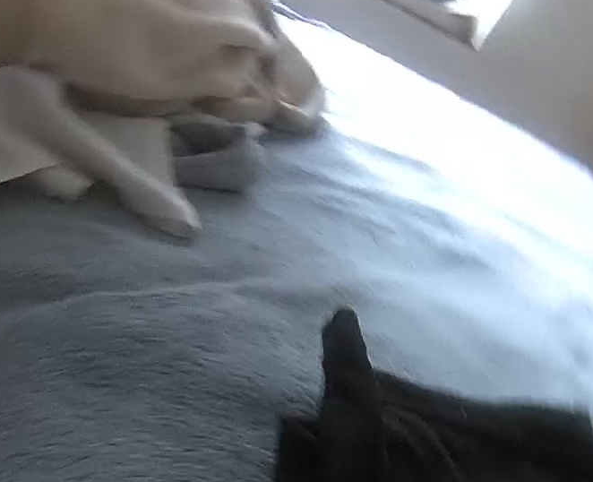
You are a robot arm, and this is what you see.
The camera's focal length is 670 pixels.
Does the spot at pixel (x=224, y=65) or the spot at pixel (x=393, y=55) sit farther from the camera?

the spot at pixel (x=393, y=55)

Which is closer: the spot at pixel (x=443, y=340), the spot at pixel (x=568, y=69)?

the spot at pixel (x=443, y=340)

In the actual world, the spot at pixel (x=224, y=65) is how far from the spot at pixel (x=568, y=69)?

about 2056 mm

